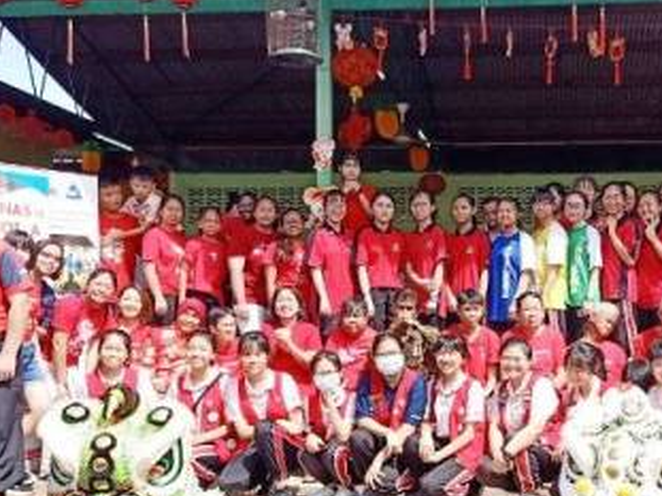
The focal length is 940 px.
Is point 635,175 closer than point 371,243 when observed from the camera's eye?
No

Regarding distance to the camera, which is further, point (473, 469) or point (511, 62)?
point (511, 62)

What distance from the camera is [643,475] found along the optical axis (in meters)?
4.07

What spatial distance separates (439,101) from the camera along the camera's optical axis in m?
12.4

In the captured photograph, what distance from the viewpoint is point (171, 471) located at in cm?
478

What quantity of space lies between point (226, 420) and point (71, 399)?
0.90 metres

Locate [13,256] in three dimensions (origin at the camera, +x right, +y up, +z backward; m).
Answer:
(-1.56, -0.05, -4.94)

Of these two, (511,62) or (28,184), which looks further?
(511,62)

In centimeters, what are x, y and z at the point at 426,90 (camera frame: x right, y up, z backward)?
(122, 199, -1208)

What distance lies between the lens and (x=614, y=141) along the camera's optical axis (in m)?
13.0

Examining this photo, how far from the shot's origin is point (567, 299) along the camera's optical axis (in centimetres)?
637

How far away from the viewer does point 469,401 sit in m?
5.21

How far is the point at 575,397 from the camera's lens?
498 centimetres

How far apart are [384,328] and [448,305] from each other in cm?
50

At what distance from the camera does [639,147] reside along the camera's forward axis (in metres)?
12.9

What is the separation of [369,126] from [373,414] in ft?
18.1

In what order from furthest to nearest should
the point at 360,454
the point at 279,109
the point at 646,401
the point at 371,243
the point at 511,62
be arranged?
the point at 279,109 > the point at 511,62 > the point at 371,243 > the point at 360,454 > the point at 646,401

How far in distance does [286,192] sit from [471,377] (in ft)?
27.4

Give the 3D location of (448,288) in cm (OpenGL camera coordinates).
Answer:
(86, -30, -690)

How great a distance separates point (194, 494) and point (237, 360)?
1002mm

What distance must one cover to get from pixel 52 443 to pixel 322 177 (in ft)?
11.2

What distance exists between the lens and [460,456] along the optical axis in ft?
16.8

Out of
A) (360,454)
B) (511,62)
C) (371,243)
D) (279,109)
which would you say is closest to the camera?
(360,454)
